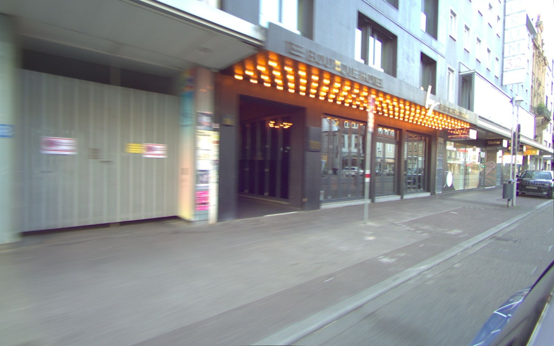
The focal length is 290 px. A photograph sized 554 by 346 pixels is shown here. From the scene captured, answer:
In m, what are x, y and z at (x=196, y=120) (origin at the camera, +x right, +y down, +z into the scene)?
(-1.70, -1.05, 6.32)

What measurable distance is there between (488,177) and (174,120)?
86.4ft

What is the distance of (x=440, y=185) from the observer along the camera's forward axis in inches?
606

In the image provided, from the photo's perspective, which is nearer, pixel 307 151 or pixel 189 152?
pixel 189 152

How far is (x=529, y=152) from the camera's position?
28.0 meters

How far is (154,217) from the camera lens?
6.87 metres

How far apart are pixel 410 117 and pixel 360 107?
342cm

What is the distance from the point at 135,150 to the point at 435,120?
41.1 feet

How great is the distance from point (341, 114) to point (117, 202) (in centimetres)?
708

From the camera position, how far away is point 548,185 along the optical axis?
50.9 feet

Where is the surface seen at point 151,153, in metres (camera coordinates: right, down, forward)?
(-2.78, -0.35, 6.51)

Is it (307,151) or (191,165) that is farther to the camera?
(307,151)

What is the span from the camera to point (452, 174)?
16.4m

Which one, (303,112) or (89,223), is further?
(303,112)

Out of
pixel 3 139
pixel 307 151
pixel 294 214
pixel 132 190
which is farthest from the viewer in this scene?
pixel 307 151

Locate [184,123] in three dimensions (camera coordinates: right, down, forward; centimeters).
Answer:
(-210, -106, 678)

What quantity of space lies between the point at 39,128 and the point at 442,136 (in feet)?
54.6

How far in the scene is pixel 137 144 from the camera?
6275 millimetres

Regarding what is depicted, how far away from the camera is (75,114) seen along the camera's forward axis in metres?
5.55

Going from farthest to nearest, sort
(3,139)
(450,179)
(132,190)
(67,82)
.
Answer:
(450,179)
(132,190)
(67,82)
(3,139)

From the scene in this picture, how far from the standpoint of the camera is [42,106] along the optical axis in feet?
17.1

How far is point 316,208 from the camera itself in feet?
29.6

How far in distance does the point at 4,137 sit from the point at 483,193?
1965 centimetres
